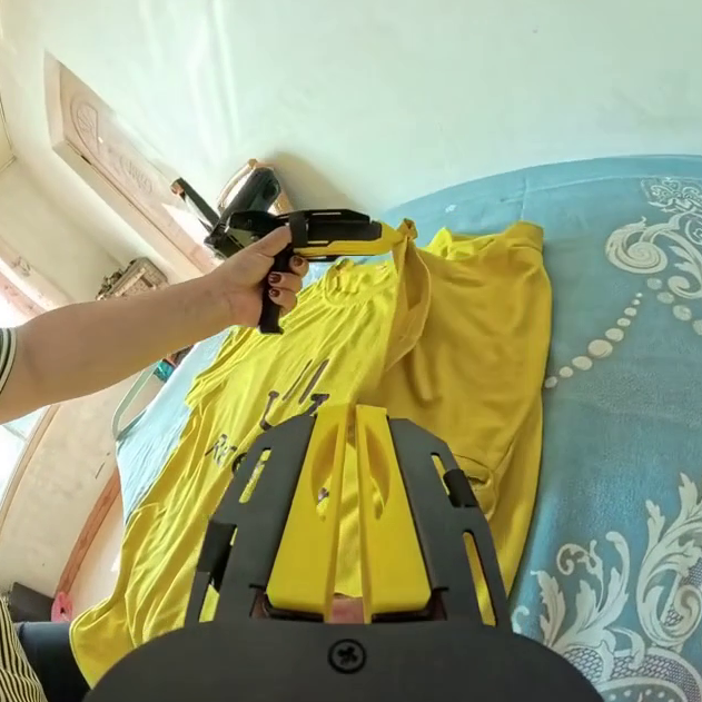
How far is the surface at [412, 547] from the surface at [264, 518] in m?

0.037

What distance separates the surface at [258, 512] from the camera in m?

0.069

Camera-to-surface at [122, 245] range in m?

2.524

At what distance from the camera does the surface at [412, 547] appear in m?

0.061

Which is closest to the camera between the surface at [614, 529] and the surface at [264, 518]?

surface at [264, 518]

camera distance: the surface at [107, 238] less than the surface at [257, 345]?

No

